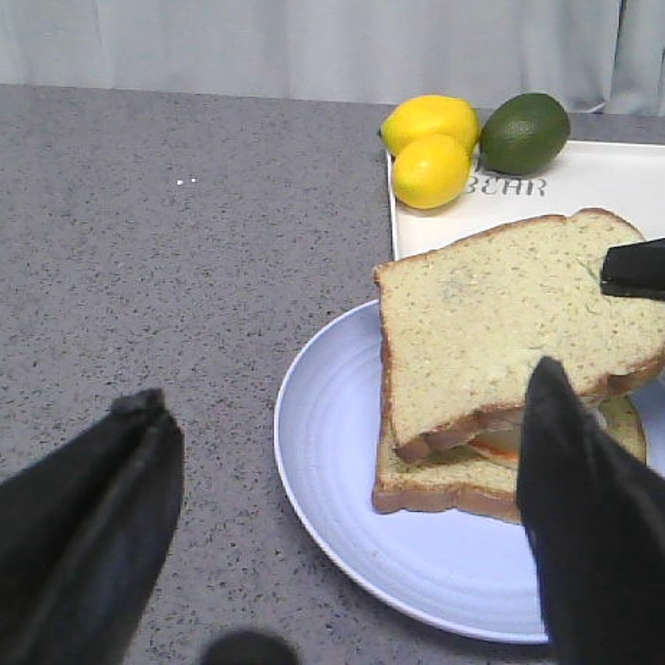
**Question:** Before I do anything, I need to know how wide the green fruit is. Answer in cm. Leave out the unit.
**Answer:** 8.1

